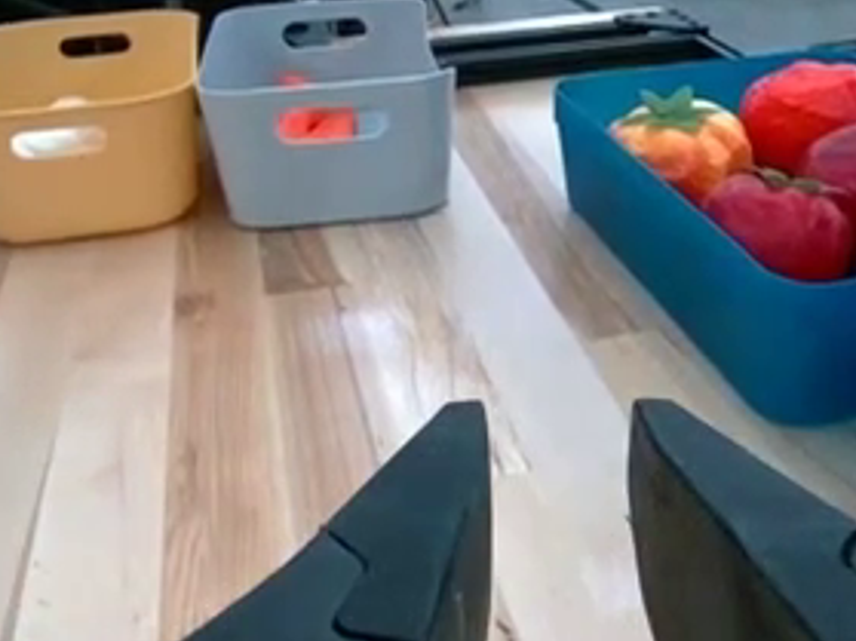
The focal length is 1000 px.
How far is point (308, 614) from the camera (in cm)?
6.2
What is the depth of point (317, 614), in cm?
6.2
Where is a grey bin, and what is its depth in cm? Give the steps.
Location: (345, 154)
Opposite edges: (205, 122), (453, 100)
Apparent size = √((453 - 205)² + (122 - 100)²) = 249 px
Real size ≈ 12.9 cm
Depth = focal length × real size / apparent size = 1000 × 12.9 / 249 = 51.8 cm
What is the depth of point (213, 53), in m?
0.616
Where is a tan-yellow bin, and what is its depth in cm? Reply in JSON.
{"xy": [69, 154], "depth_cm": 51.5}
